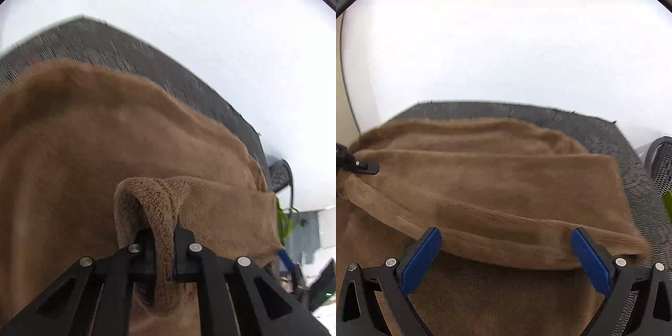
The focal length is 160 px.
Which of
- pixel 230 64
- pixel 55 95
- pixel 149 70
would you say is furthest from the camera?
pixel 230 64

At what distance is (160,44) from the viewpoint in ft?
1.159

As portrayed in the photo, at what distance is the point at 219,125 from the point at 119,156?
0.714 feet

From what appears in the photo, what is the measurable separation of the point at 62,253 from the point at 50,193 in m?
0.045

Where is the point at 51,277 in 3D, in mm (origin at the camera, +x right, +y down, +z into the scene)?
(-81, 76, 68)

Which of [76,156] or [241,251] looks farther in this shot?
[241,251]

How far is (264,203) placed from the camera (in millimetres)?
293

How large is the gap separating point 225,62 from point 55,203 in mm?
518

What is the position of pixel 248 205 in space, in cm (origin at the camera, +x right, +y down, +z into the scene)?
(14.1, 6.4, 24.6)

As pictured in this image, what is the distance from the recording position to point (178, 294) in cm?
6.6

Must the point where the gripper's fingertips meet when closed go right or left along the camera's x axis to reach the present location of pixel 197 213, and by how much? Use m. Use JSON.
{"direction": "right", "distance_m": 0.037}

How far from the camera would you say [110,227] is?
113 mm

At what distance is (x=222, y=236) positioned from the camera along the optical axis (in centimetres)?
18.0

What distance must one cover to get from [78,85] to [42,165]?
84 mm

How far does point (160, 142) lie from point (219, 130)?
149mm

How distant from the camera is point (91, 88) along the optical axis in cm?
13.4

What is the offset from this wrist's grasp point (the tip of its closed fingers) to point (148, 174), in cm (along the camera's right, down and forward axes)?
(-1.6, -3.5, 2.5)

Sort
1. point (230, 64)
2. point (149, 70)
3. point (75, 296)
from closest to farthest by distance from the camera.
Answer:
point (75, 296) → point (149, 70) → point (230, 64)

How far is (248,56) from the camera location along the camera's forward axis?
0.341m

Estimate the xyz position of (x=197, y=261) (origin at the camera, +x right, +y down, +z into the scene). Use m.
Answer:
(0.015, 0.046, 0.068)

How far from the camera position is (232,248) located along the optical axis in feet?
0.602

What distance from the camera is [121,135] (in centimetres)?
15.1

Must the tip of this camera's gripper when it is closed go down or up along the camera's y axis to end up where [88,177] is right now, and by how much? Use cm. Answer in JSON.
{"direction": "up", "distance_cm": 3.4}

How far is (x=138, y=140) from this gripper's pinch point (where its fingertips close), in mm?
82

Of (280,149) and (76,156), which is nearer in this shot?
(76,156)

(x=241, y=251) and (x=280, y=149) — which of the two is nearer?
(x=241, y=251)

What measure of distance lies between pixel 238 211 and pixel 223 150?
109 mm
